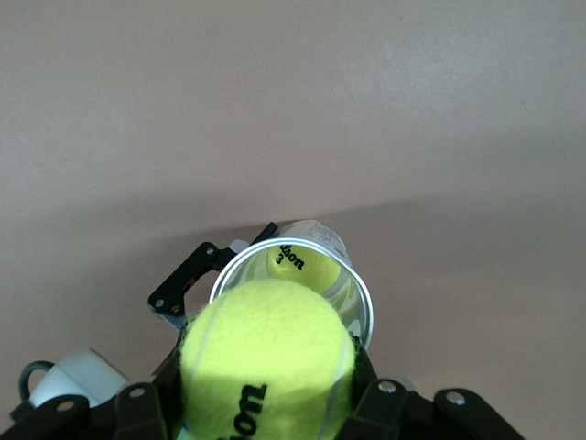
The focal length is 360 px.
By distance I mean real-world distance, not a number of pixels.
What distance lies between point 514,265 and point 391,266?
0.133m

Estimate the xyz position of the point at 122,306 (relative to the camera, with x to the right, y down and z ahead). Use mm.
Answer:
(-185, 91, 377)

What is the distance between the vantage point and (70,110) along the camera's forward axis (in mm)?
335

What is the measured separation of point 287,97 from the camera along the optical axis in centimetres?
33.7

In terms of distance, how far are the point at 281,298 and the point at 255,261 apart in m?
0.086

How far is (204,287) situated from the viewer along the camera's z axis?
1.224 ft

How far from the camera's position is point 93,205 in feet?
1.162

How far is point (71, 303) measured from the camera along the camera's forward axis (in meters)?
0.375

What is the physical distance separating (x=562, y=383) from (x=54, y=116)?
618 mm

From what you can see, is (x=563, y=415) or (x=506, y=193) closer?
(x=506, y=193)

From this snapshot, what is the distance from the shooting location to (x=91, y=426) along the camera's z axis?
0.337 ft

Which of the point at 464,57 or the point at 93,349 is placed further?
the point at 93,349

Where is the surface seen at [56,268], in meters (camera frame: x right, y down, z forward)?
(-0.249, 0.049, 0.367)

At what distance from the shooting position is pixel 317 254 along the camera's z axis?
28.5cm

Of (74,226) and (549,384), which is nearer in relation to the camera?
(74,226)

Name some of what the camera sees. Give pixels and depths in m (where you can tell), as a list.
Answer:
- clear ball can [316, 275]
- tennis ball [265, 355]: 0.111 m

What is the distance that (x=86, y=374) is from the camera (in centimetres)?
15.9

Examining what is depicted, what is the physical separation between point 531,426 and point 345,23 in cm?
49.9
